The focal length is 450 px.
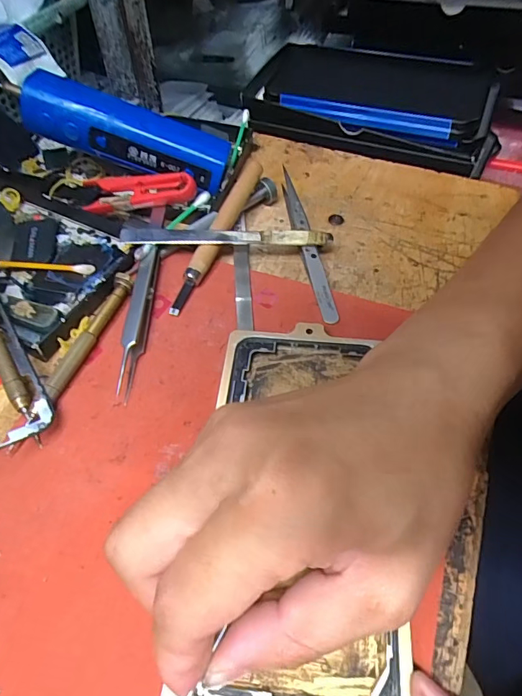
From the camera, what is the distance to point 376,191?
13.06 inches

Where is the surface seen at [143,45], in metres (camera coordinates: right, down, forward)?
(-0.087, -0.222, 0.334)

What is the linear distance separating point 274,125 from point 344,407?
0.984 feet

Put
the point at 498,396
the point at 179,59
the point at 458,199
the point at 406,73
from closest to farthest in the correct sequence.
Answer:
the point at 498,396
the point at 458,199
the point at 406,73
the point at 179,59

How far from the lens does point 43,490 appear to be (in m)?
0.201

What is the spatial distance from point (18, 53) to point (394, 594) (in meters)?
0.381

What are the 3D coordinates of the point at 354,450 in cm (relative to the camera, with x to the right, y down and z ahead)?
(2.7, 3.0, 13.3)

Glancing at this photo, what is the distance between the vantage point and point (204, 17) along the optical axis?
2.146 ft

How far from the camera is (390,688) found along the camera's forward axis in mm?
155

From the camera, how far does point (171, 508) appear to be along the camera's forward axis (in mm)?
138

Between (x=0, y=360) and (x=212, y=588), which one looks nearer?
(x=212, y=588)

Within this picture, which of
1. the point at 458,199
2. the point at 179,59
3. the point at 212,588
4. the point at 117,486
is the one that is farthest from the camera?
the point at 179,59

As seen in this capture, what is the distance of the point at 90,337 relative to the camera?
0.240 meters

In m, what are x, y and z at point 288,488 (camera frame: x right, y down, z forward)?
(0.007, 0.037, 0.118)

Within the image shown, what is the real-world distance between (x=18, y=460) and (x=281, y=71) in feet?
1.264

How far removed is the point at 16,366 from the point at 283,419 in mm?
153

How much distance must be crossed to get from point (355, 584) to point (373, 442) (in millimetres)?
44

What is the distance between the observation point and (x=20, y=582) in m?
0.180

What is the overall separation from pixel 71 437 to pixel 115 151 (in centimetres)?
18.7

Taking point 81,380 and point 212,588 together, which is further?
point 81,380

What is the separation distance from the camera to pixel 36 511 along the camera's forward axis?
0.196 metres

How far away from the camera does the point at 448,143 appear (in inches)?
13.60

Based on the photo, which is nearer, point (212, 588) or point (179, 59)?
point (212, 588)
